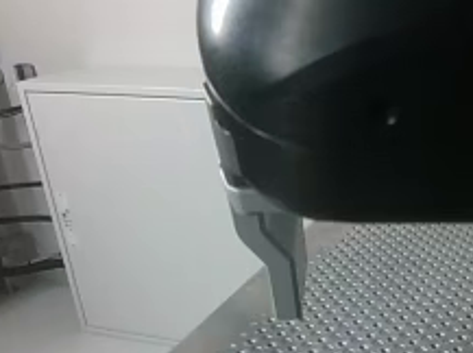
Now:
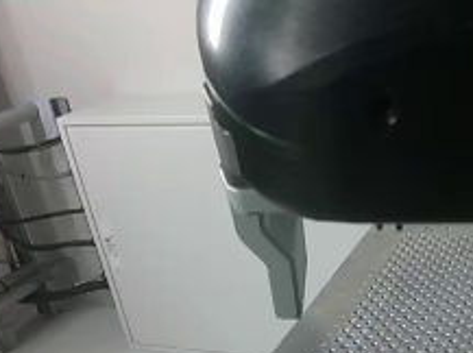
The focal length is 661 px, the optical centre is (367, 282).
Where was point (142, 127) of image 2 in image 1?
[106, 96]
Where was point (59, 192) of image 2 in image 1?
[21, 164]
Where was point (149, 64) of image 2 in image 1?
[121, 33]
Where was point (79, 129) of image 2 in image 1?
[39, 95]
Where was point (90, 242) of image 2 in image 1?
[48, 217]
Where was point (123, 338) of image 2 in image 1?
[77, 321]
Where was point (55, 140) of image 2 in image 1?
[19, 107]
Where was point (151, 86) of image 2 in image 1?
[122, 56]
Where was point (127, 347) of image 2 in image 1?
[80, 330]
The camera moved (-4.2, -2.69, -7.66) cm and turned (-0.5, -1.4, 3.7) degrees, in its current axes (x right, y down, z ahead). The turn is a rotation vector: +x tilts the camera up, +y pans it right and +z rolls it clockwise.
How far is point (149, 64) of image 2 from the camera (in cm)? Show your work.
In image 1: (121, 33)
Lens distortion: small
Corrected for the turn = (121, 33) rotated by (0.5, 1.4, -3.7) degrees = (123, 44)
Shift in x = 123 − 149 = -26 px
Pixels from centre = 123 − 367 = -244 px
Depth = (focal length × move right − pixels from centre × move ahead) ÷ shift = (661 × (-4.2) − (-244) × (-7.66)) ÷ (-26) = (-2776.2 − 1869.04) ÷ (-26) = -4645.24 ÷ (-26) = 178.7 cm
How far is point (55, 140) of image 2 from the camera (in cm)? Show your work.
In image 1: (19, 107)
Lens distortion: small
Corrected for the turn = (19, 107) rotated by (0.5, 1.4, -3.7) degrees = (28, 125)
Shift in x = 28 − 55 = -27 px
Pixels from centre = 28 − 367 = -339 px
Depth = (focal length × move right − pixels from centre × move ahead) ÷ shift = (661 × (-4.2) − (-339) × (-7.66)) ÷ (-27) = (-2776.2 − 2596.74) ÷ (-27) = -5372.94 ÷ (-27) = 199.0 cm
